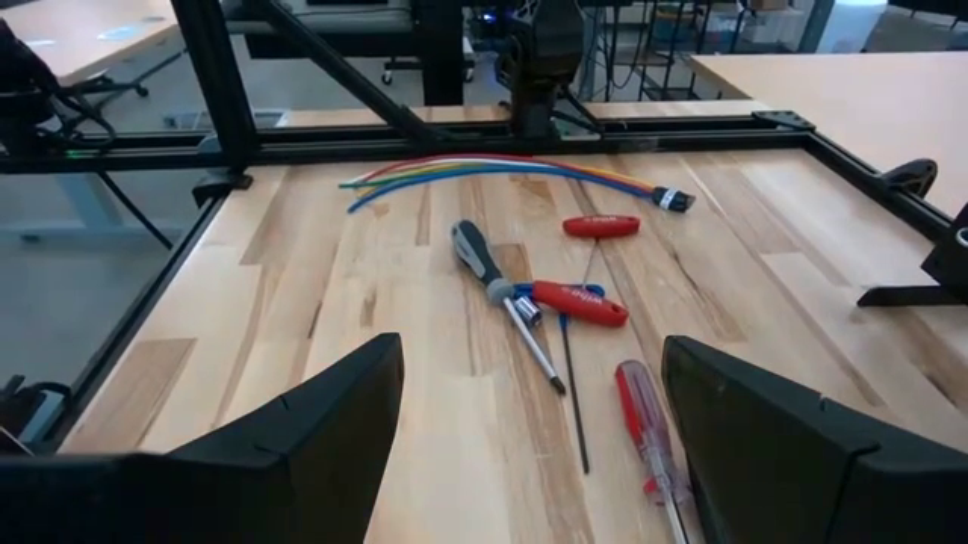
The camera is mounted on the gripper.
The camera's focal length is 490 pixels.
Prompt: Sideways distance, fingertips to the black-and-grey screwdriver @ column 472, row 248, in inches?
Response: left by 1.1

Prompt: In the direction the gripper is pointing, how far off is the black-and-grey screwdriver, in inches? Just the number.
Response: 12.4

